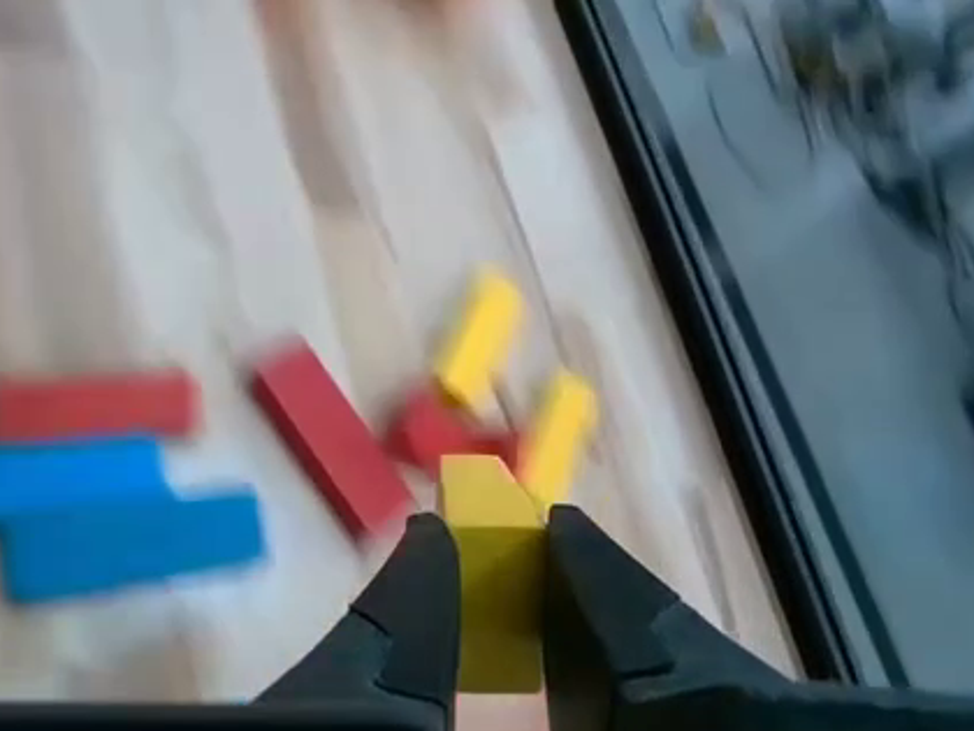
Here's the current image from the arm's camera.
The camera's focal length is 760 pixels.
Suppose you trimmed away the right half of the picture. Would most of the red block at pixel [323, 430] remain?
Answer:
Yes.
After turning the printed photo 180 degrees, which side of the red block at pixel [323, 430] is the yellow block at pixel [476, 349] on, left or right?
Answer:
Left.
